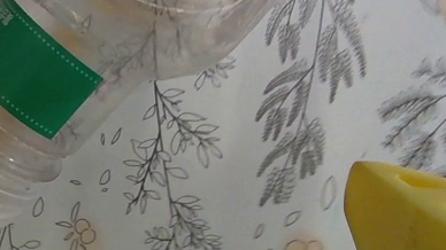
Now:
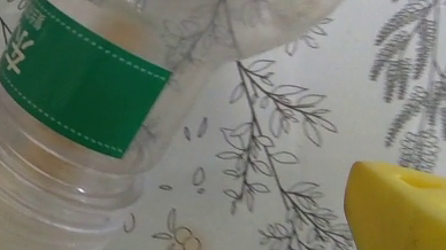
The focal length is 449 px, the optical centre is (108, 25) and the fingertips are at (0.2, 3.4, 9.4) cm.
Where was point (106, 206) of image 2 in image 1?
[29, 177]
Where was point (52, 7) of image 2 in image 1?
[20, 10]
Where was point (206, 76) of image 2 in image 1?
[128, 91]
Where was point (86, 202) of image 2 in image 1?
[15, 170]
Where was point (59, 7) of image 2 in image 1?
[26, 11]
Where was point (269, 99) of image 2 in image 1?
[174, 122]
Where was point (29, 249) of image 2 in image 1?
out of view
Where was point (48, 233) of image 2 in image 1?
out of view
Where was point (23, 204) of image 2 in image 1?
out of view
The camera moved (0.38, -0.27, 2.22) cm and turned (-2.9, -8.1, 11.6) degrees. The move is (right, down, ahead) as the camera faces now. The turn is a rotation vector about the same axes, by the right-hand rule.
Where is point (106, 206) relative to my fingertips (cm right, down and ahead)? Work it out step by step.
Same point in image 1: (29, 177)
Lens distortion: small
Without the rotation = (29, 177) rotated by (2.9, 8.1, -11.6) degrees = (123, 157)
Disparity in y = 157 - 206 = -49 px
Pixels from centre = 157 - 25 = 132 px
Depth = (focal length * move down - pixels from centre * move ahead) / disparity = (449 * (-0.27) - 132 * 2.22) / (-49) = (-121.23 - 293.04) / (-49) = -414.27 / (-49) = 8.5 cm
Right of the camera = (x - centre x) * depth / focal length = (106 - 108) * 8.5 / 449 = 0.0 cm
Down from the camera = (y - centre y) * depth / focal length = (206 - 25) * 8.5 / 449 = 3.4 cm
From the fingertips = (right, down, depth) - fingertips = (0.0, 3.4, 8.5) - (0.2, 3.4, 9.4) = (-0.2, 0.0, -0.9) cm
Would closing now pinch that exact spot? yes
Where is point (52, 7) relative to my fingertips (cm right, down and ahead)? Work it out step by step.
Same point in image 1: (20, 10)
Lens distortion: small
Without the rotation = (20, 10) rotated by (2.9, 8.1, -11.6) degrees = (81, -1)
Disparity in x = 81 - 52 = 29 px
Pixels from centre = 81 - 108 = -27 px
Depth = (focal length * move right - pixels from centre * move ahead) / disparity = (449 * 0.38 - (-27) * 2.22) / 29 = (170.62 - (-59.94)) / 29 = 230.56 / 29 = 8.0 cm
Right of the camera = (x - centre x) * depth / focal length = (52 - 108) * 8.0 / 449 = -1.0 cm
Down from the camera = (y - centre y) * depth / focal length = (7 - 25) * 8.0 / 449 = -0.3 cm
From the fingertips = (right, down, depth) - fingertips = (-1.0, -0.3, 8.0) - (0.2, 3.4, 9.4) = (-1.2, -3.7, -1.4) cm
Would closing now pinch that exact spot? no
